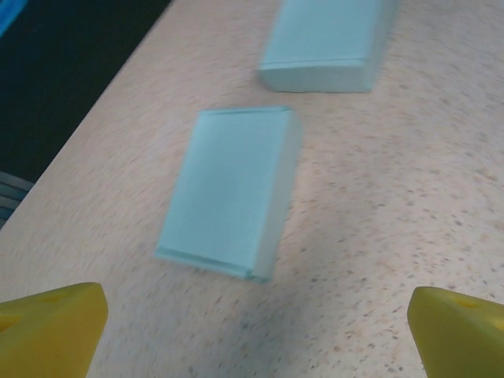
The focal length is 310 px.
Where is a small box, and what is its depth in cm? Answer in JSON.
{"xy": [224, 220], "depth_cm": 25.7}
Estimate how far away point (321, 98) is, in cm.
30.9
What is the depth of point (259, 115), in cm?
28.2
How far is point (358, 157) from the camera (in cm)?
27.1
